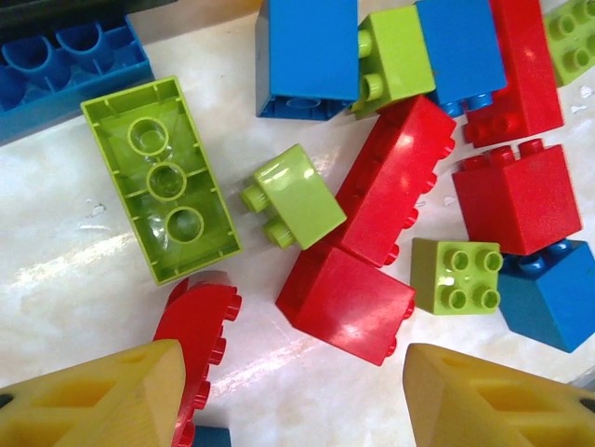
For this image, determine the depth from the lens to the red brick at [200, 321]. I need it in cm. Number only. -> 11.8
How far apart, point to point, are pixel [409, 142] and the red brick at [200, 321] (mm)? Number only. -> 96
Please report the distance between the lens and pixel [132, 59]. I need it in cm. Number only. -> 12.2
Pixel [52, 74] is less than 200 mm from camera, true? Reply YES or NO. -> YES.
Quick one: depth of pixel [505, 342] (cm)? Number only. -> 18.5
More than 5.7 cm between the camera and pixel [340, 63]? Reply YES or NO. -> YES.
